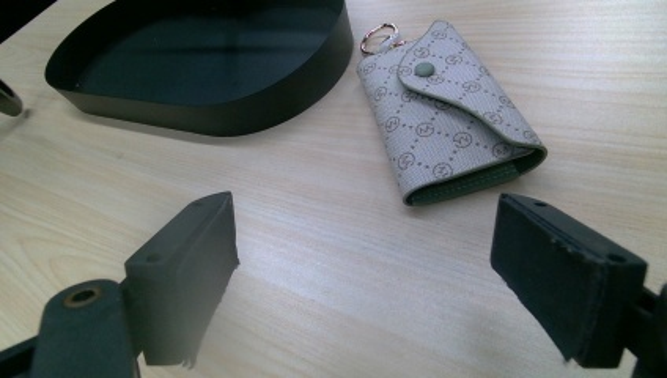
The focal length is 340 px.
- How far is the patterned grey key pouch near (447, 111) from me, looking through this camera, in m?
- 0.165 m
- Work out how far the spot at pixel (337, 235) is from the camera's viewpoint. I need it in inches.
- 6.7 in
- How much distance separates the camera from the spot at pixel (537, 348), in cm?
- 12.3 cm
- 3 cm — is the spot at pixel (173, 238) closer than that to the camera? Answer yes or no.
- no
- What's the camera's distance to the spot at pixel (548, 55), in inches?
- 7.8 in
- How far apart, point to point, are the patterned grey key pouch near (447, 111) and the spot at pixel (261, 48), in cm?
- 17.8 cm
